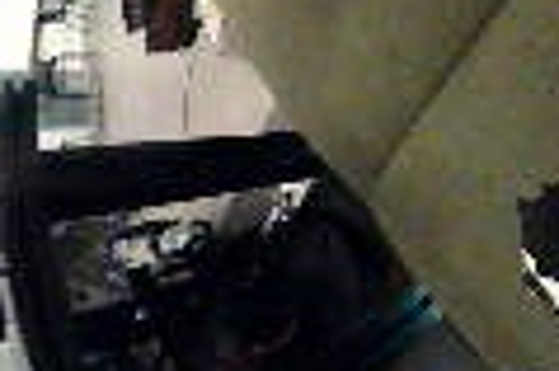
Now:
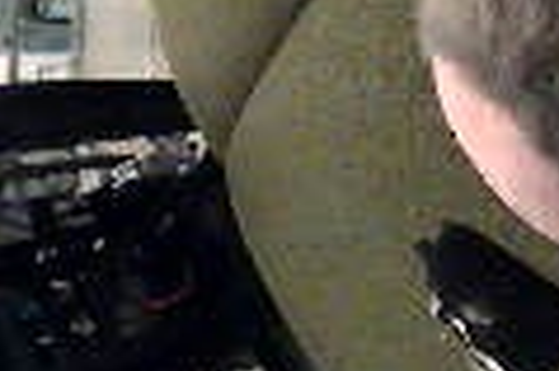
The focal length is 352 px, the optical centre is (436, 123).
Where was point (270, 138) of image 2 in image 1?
[437, 161]
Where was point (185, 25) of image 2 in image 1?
[315, 82]
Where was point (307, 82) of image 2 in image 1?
[476, 112]
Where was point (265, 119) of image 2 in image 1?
[430, 147]
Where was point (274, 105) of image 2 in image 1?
[441, 135]
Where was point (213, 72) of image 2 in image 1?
[360, 118]
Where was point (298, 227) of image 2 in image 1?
[472, 227]
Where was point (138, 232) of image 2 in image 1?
[229, 286]
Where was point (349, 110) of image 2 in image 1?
[521, 126]
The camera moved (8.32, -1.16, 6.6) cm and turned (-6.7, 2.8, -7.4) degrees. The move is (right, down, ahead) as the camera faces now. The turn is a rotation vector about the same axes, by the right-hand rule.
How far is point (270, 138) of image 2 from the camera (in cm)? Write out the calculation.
In image 1: (437, 161)
Lens distortion: too large to triangulate
Estimated depth ≈ 19.3 cm
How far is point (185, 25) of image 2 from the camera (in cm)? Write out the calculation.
In image 1: (315, 82)
Lens distortion: too large to triangulate
Estimated depth ≈ 24.1 cm
